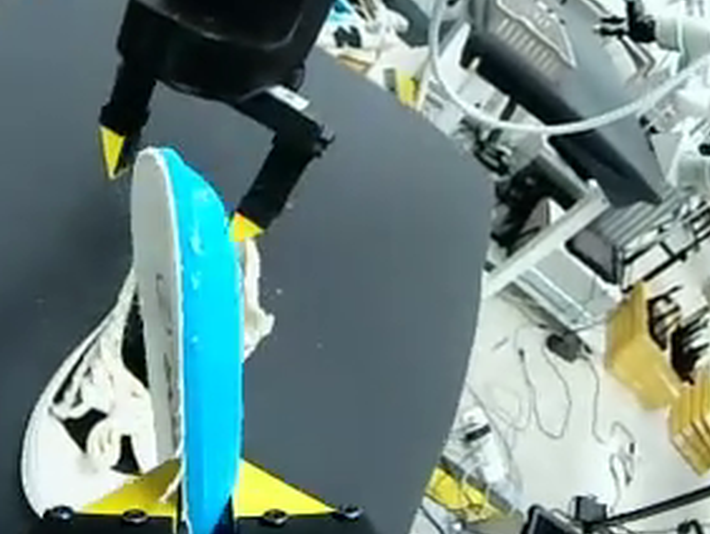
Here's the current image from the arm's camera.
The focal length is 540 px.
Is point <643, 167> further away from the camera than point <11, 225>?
yes
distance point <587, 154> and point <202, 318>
4.6 feet
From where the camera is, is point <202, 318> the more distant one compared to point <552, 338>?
no
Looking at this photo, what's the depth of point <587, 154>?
I'd estimate 4.3 feet.
